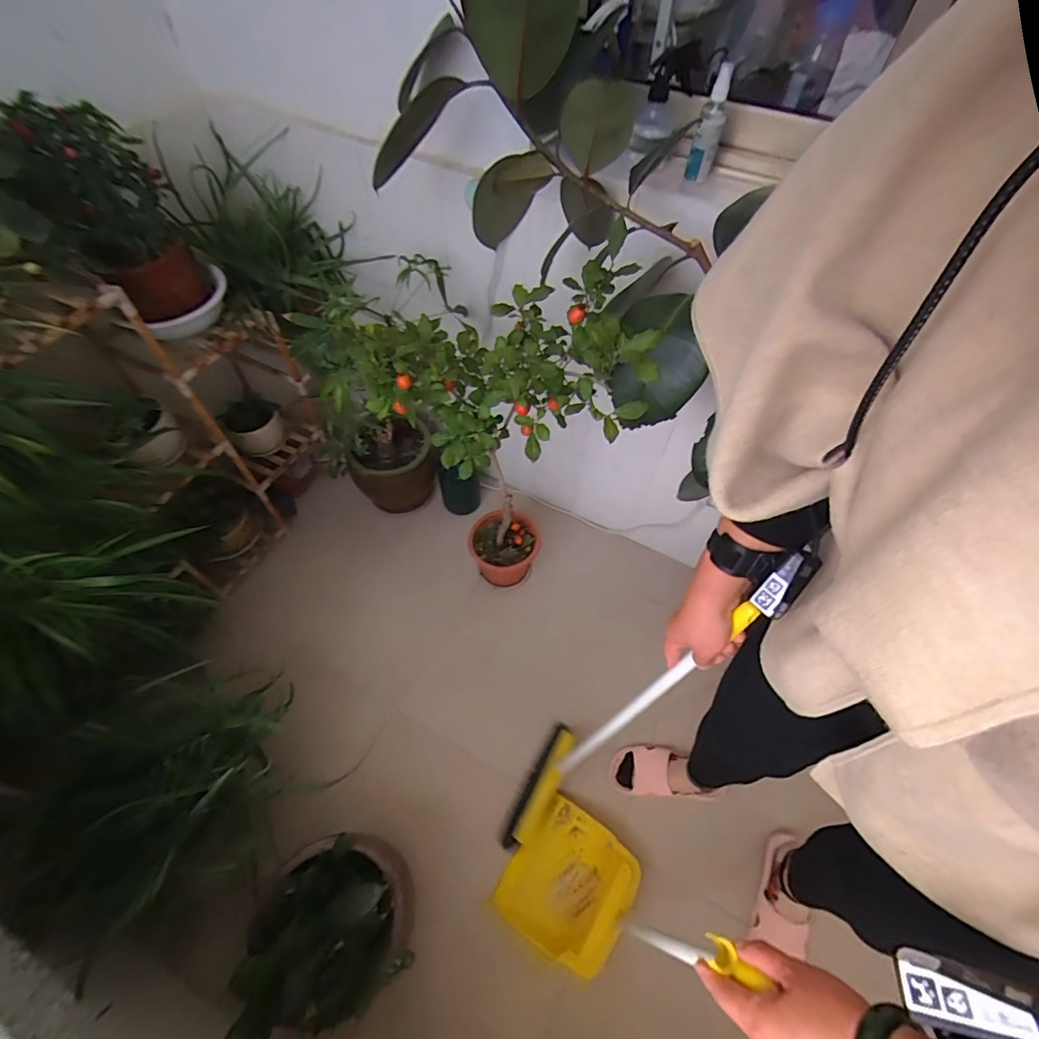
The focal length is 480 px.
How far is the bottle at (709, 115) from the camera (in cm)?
75.5
